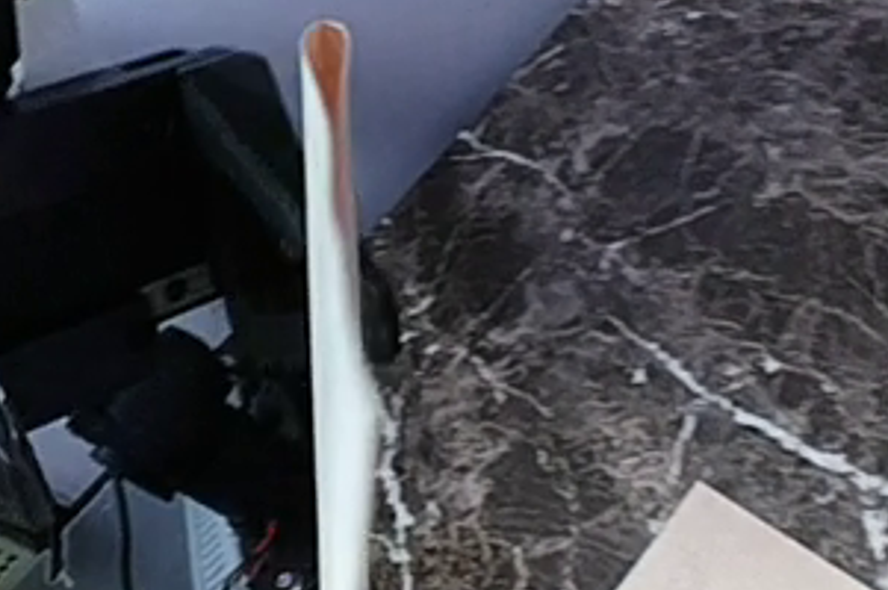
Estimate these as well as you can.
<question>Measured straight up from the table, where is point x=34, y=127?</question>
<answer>298 mm</answer>
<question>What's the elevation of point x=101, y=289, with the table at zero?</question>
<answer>263 mm</answer>
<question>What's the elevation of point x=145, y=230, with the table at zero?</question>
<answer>263 mm</answer>
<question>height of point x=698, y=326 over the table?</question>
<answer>0 mm</answer>
